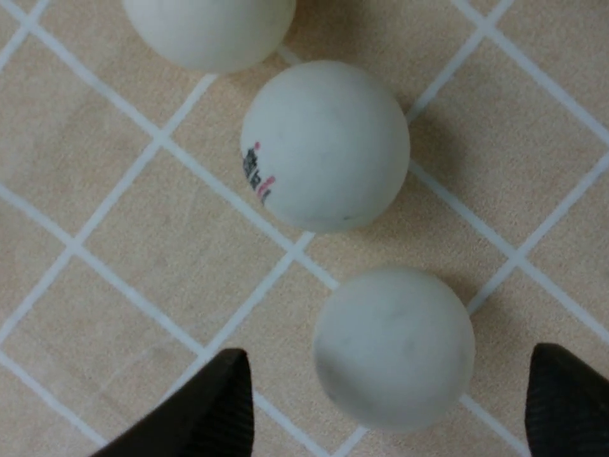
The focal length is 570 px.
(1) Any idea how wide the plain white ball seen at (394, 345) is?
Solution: 39 mm
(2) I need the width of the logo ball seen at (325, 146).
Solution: 37 mm
